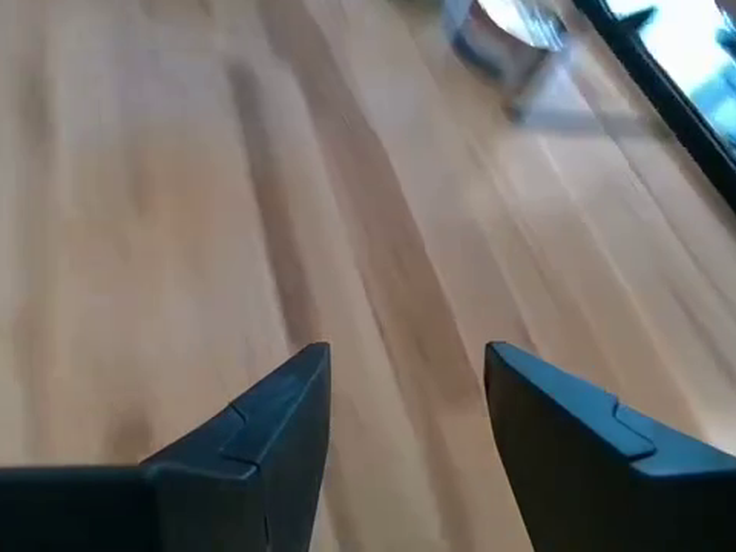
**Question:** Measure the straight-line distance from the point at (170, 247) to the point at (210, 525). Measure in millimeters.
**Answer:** 196 mm

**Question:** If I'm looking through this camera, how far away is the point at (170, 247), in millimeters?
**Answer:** 222 mm

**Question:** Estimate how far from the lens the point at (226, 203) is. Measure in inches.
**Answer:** 9.7 in

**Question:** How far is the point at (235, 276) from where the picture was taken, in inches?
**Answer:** 8.9 in

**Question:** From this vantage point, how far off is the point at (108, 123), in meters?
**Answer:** 0.247 m

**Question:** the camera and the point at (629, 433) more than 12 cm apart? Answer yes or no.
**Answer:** No

